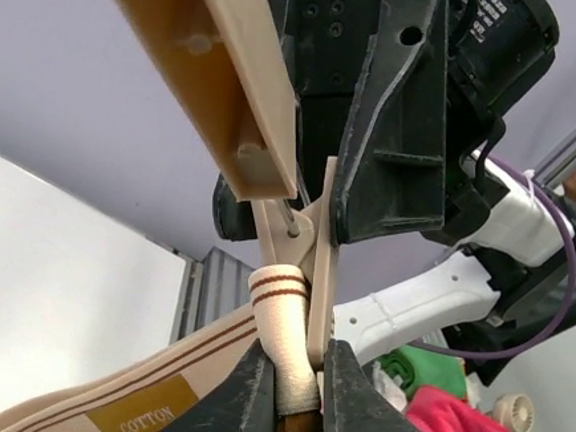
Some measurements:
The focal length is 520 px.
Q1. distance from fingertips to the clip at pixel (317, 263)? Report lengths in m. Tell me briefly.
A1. From the end effector fingertips to the clip at pixel (317, 263) it is 0.024 meters.

